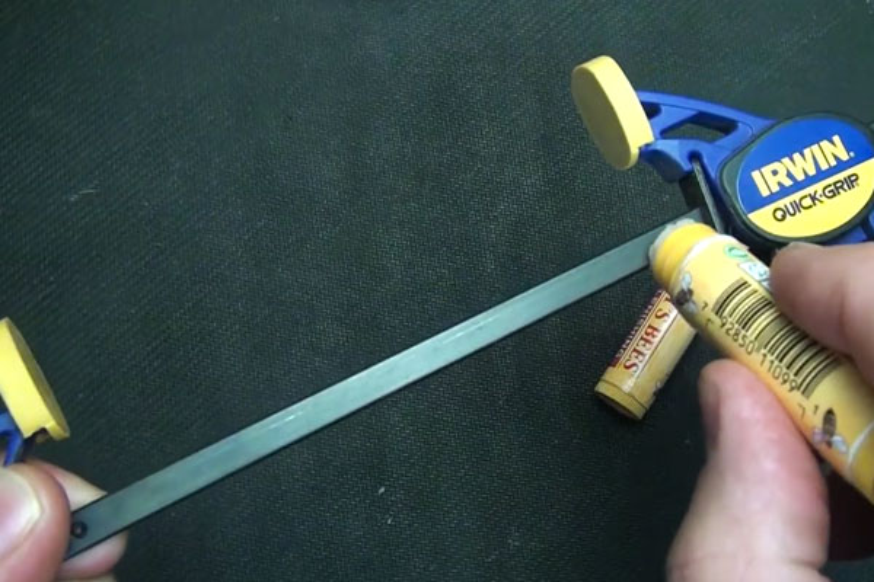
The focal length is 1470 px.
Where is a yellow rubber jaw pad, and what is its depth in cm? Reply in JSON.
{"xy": [611, 111], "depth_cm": 33.4}
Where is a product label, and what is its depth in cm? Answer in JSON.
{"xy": [806, 178], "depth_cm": 33.9}
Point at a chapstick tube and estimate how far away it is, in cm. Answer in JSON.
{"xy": [646, 358], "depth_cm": 44.9}
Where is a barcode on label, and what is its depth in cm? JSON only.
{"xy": [775, 336], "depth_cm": 29.3}
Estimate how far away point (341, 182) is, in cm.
48.5
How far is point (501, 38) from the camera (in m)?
0.502
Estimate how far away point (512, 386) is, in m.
0.468
